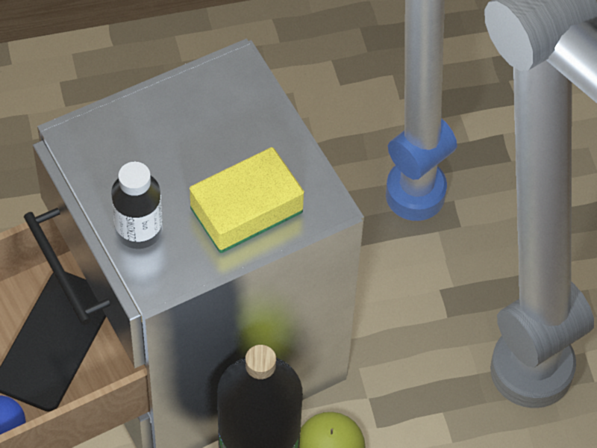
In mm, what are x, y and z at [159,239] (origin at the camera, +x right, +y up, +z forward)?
(-139, -15, 2011)

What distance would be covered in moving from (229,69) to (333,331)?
1.040ft

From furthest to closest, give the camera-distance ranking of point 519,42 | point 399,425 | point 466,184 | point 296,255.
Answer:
point 466,184 → point 399,425 → point 296,255 → point 519,42

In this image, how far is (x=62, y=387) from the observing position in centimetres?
217.2

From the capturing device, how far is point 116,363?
2198 millimetres

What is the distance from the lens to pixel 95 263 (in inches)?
79.74

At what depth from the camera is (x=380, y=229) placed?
2.44 meters

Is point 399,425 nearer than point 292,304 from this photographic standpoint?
No

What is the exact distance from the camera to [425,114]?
7.494 feet

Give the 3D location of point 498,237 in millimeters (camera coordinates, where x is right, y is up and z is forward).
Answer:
(242, -17, 2440)

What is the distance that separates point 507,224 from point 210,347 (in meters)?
0.52

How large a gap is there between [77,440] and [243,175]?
359 millimetres

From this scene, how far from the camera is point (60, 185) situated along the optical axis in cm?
205.1

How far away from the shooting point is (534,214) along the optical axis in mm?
2064

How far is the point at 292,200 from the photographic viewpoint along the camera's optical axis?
199.5cm

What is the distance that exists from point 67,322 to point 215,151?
28.9cm

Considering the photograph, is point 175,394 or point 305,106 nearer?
point 175,394
